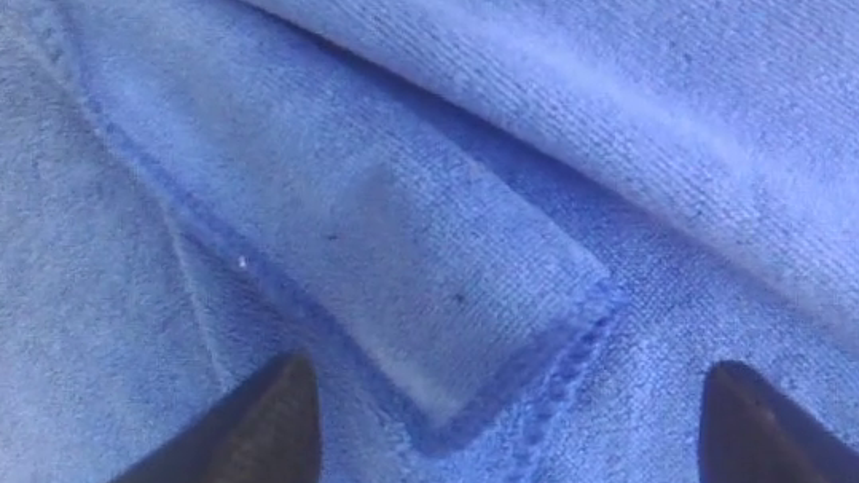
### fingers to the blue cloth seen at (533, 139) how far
2 inches

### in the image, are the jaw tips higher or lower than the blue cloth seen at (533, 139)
lower

